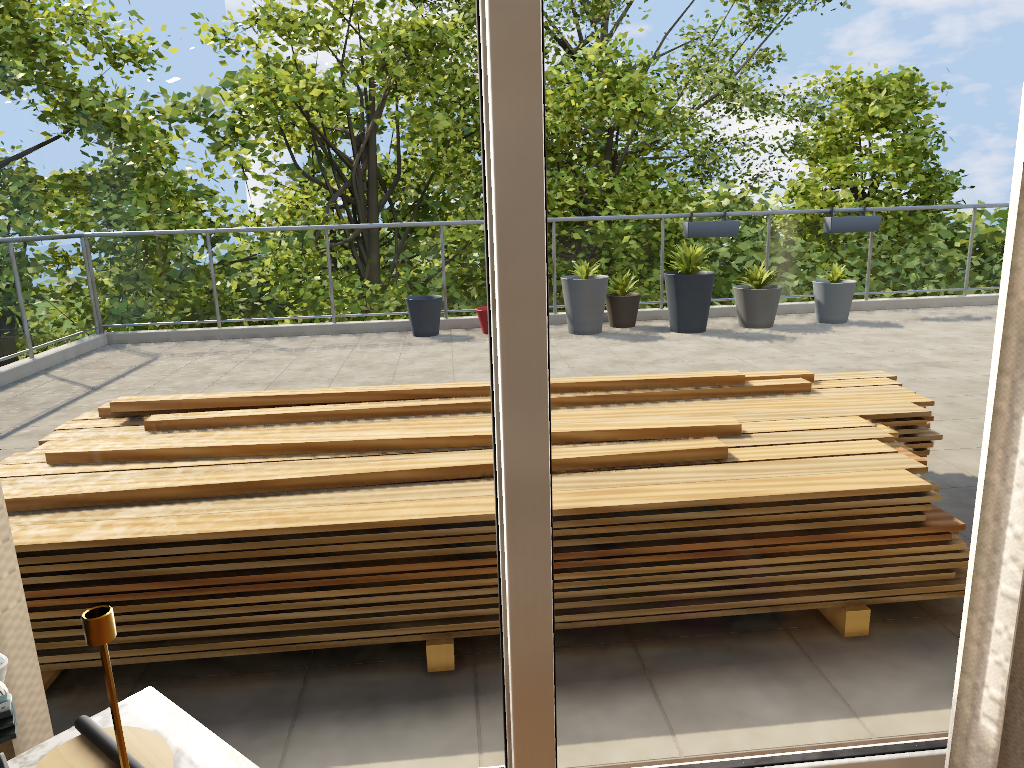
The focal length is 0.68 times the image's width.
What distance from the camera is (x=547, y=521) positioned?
52.38 inches

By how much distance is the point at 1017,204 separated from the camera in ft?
3.75

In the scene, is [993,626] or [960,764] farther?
[960,764]

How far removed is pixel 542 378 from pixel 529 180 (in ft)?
1.10

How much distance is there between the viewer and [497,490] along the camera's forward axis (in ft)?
4.53

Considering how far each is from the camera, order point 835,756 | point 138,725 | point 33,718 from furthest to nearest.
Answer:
point 835,756 > point 33,718 > point 138,725

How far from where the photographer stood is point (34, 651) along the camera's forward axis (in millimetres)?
1214

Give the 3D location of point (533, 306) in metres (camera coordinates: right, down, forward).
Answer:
(0.037, -0.133, 1.235)

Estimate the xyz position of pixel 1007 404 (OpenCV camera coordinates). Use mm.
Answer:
(835, 35, 1217)

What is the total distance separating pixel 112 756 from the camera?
3.161ft

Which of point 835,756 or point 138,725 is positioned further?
point 835,756

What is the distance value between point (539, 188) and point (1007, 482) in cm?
93.8

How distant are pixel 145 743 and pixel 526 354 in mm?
808

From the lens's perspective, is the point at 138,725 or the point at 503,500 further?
the point at 503,500

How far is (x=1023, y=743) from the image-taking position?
1.31 metres

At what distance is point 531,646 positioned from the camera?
1388 mm

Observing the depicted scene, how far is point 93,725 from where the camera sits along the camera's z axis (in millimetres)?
1016

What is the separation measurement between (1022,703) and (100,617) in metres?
1.50

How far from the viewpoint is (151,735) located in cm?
102.2

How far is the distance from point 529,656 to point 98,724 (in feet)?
2.37

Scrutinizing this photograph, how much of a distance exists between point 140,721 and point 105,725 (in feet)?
0.16

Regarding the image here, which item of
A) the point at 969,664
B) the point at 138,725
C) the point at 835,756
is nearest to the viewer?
the point at 138,725

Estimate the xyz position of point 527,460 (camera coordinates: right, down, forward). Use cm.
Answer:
(2.8, 13.8, 129.9)
